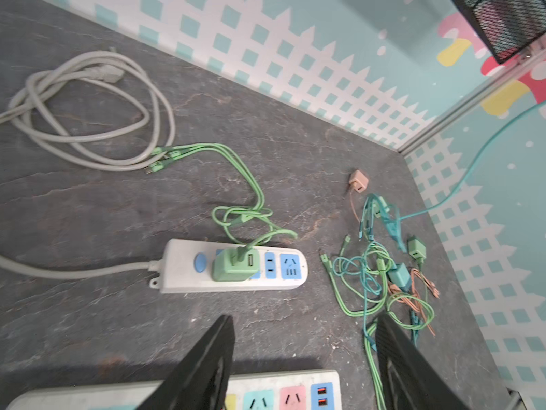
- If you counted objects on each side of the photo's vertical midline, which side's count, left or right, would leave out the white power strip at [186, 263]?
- right
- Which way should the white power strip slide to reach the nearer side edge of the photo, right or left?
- left
